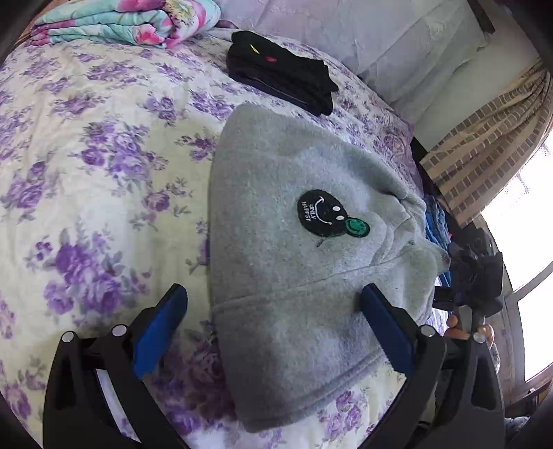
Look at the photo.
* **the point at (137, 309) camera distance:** 8.8 centimeters.
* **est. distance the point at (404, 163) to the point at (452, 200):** 29.5 centimeters.
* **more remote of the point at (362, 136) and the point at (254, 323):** The point at (362, 136).
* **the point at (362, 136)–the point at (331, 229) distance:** 68.0 centimeters.
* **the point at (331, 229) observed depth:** 13.7 centimeters.
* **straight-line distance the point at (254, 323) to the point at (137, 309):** 6.2 centimeters.
